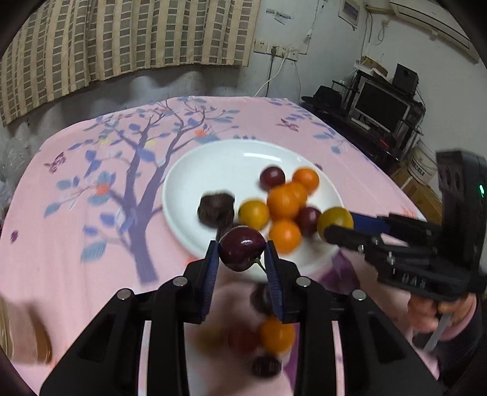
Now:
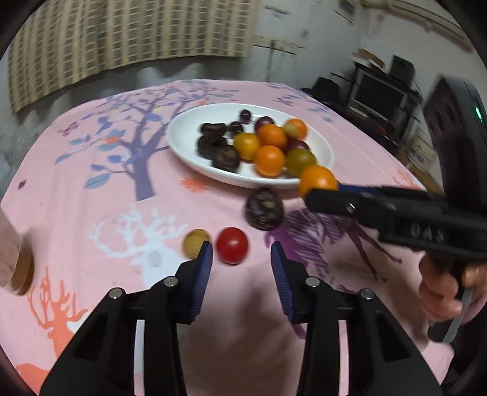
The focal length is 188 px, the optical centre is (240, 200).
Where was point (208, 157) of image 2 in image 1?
[211, 228]
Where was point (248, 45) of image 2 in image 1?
[248, 52]
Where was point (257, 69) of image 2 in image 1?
[257, 77]
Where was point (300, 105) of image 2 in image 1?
[306, 129]
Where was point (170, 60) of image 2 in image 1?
[165, 69]
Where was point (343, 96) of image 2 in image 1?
[344, 105]
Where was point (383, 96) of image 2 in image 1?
[386, 106]
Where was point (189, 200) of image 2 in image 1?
hidden
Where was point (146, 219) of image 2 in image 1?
hidden
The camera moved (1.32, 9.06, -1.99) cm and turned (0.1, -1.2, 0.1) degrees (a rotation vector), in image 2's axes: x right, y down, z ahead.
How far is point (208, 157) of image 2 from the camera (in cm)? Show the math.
In image 1: (211, 228)
Lens distortion: small
Corrected for the turn = (211, 228) rotated by (-0.1, 1.2, -0.1) degrees = (215, 228)
Disparity in y = 228 - 157 = 71 px
Pixels from centre = 228 - 200 = 28 px
Depth = (focal length × move down - pixels from centre × move ahead) / disparity = (188 × 9.06 - 28 × (-1.99)) / 71 = (1703.28 - (-55.72)) / 71 = 1759 / 71 = 24.8 cm
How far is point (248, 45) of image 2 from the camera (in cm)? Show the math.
In image 1: (248, 52)
Lens distortion: too large to triangulate
Depth by eye ≈ 74.1 cm
